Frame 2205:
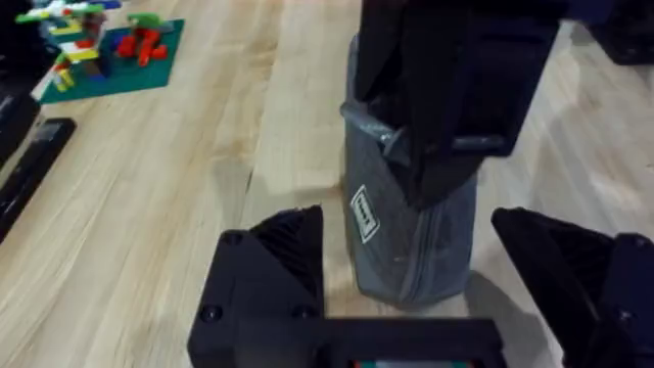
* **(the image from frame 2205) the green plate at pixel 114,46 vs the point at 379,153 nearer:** the point at 379,153
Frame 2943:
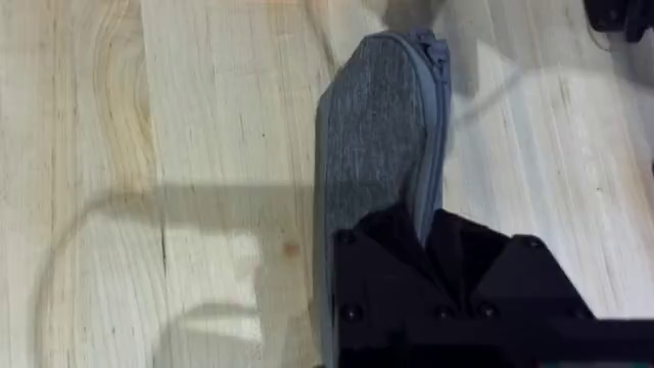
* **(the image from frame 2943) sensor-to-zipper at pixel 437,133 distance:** 0.196 metres
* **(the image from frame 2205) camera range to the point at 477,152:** 0.142 metres
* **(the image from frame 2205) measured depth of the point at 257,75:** 0.453 metres
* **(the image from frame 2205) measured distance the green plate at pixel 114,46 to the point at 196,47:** 0.105 metres
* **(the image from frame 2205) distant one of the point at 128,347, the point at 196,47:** the point at 196,47
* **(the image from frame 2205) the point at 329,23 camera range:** 0.512 metres
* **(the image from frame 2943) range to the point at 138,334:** 0.238 metres
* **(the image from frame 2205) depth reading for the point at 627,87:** 0.378 metres
